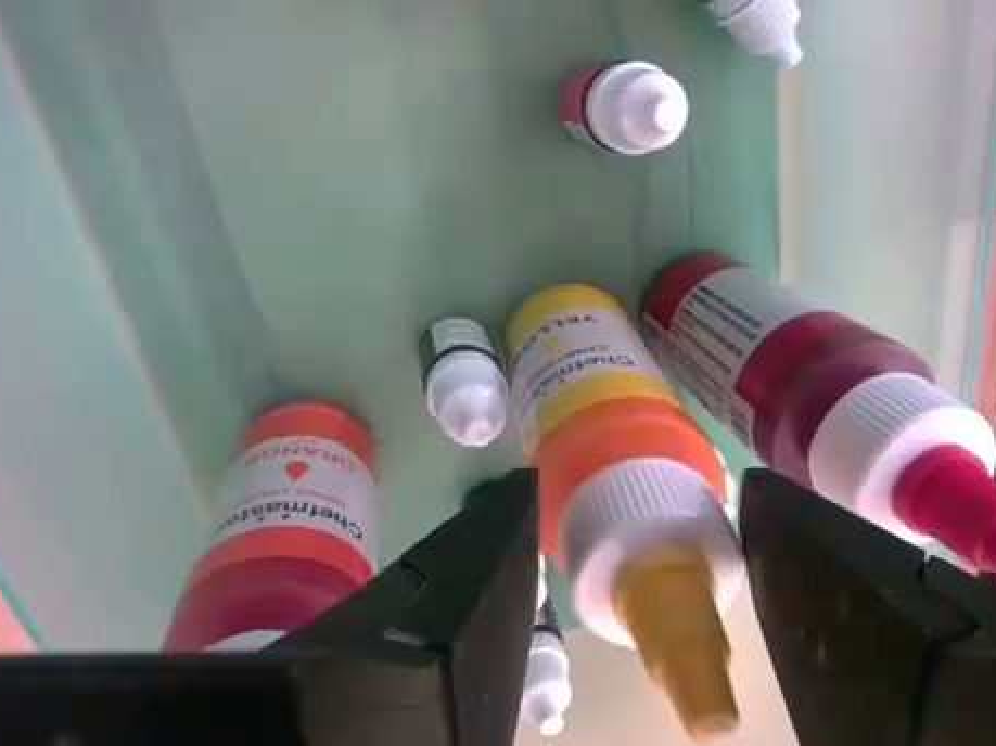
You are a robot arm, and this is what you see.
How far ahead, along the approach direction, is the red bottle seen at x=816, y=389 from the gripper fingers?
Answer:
19 millimeters
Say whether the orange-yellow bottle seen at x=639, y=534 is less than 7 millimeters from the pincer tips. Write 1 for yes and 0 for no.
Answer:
0
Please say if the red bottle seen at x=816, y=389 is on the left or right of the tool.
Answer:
right
